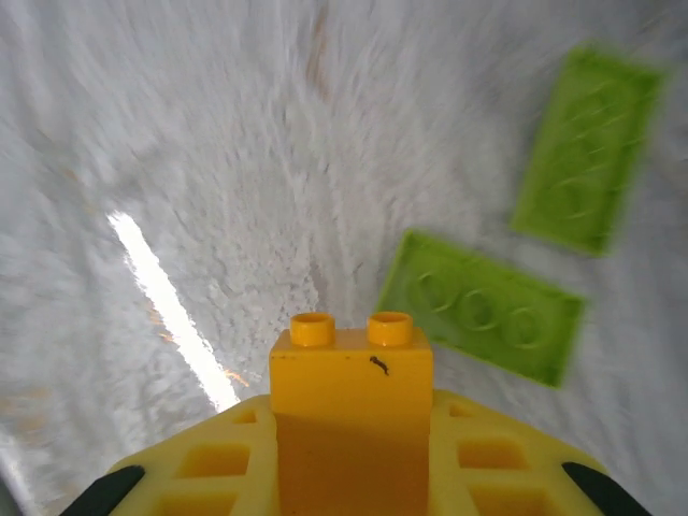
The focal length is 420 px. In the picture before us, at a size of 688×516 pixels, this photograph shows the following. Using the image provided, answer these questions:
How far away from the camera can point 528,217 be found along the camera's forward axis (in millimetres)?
137

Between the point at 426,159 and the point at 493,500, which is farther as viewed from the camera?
the point at 426,159

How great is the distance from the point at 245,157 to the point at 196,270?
0.04 metres

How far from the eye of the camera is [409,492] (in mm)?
66

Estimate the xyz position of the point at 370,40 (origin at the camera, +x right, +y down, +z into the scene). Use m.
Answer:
(0.009, -0.078, 0.148)

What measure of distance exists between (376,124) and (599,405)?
0.418 feet

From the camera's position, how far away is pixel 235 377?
5.85 inches

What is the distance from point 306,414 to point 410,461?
0.074ft

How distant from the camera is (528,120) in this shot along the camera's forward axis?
148 mm

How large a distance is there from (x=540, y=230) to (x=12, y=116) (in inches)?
7.39

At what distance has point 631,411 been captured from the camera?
5.82 inches

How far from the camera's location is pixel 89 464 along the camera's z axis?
14.9 cm

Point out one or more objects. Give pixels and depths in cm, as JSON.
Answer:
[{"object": "orange brick", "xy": [352, 391], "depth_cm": 7.8}]

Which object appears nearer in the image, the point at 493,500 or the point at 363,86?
the point at 493,500

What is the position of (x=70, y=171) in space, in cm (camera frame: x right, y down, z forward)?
(-9.8, -3.1, 14.9)

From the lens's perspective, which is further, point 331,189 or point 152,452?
point 331,189

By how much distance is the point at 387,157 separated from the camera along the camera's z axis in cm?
14.8

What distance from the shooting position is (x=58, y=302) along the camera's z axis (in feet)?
0.49
